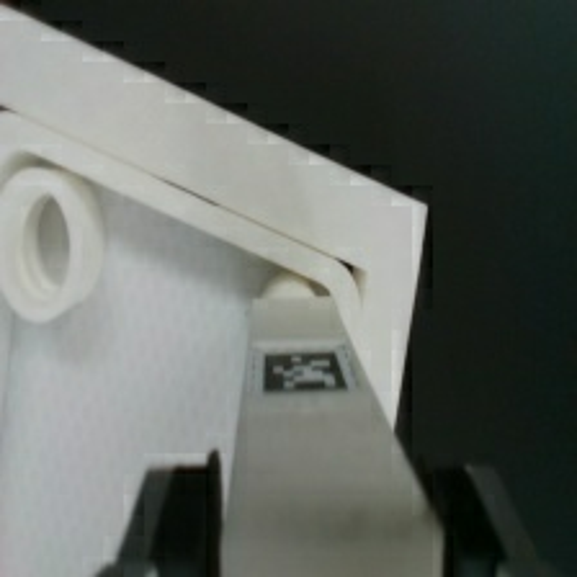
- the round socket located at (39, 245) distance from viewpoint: 6.8 inches
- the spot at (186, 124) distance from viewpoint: 6.3 inches
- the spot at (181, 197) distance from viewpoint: 6.3 inches
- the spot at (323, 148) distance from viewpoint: 7.5 inches
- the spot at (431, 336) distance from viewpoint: 7.9 inches
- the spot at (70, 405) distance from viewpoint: 7.3 inches
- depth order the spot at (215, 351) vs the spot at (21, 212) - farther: the spot at (215, 351)
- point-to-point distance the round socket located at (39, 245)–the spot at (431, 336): 7.0 inches
